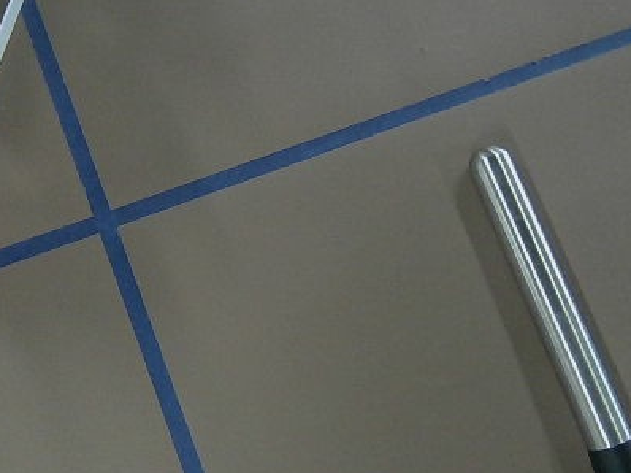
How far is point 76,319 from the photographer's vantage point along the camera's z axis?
0.394 meters

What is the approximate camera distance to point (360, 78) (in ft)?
1.417

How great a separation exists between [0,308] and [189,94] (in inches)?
6.17

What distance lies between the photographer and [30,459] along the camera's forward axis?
1.250 ft

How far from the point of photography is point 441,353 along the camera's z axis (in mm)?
414

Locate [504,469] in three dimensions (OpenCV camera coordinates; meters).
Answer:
(0.104, 0.128, 0.409)

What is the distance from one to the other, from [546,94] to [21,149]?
0.304 metres

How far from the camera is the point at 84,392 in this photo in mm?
389

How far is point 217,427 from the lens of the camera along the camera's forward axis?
0.395m

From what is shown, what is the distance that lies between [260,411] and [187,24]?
22.3 centimetres

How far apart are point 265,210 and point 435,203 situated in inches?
3.84

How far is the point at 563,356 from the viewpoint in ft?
1.345

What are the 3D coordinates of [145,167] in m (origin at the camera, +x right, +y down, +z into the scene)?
(-0.095, -0.039, 0.410)

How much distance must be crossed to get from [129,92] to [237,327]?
0.146 m

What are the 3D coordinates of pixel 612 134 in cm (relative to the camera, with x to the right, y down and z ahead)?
(17.6, -6.1, 44.4)

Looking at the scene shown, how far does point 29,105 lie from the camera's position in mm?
407

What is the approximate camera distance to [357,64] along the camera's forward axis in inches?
17.04

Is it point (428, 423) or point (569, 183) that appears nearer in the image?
point (428, 423)

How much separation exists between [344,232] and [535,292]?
0.363 ft
